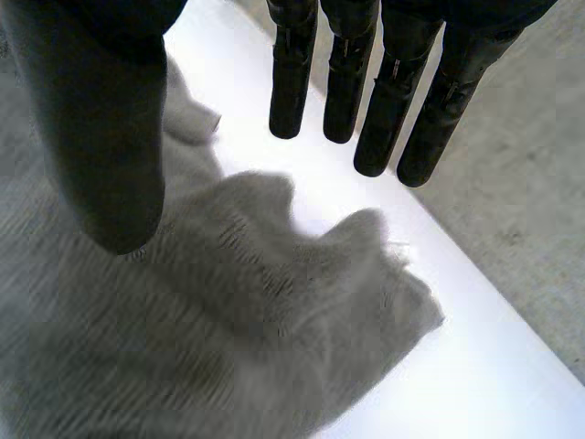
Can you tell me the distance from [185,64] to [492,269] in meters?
0.558

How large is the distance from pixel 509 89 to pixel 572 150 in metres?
0.121

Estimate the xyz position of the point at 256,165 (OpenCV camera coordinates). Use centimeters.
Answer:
(-4.3, -6.7, 46.8)

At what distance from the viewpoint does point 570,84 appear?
480mm

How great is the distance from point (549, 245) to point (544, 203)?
0.201 ft

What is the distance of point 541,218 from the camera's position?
0.515m

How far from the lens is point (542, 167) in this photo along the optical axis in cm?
50.9

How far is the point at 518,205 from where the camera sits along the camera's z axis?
1.741ft

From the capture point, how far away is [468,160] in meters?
0.566

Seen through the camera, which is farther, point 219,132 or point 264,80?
point 264,80

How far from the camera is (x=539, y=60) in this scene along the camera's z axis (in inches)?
19.56

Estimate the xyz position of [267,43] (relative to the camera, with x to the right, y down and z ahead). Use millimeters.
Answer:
(-41, -325, 673)

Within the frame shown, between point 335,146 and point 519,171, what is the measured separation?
0.274m

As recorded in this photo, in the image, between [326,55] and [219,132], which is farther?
[326,55]

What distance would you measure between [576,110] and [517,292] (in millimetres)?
269

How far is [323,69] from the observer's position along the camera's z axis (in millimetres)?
693

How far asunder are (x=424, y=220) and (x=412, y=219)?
29mm

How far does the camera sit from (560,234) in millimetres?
504

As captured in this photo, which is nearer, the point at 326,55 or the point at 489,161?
the point at 489,161

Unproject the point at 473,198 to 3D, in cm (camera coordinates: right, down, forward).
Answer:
(29.1, -2.8, 56.7)

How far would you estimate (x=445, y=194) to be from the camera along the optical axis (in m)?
0.592
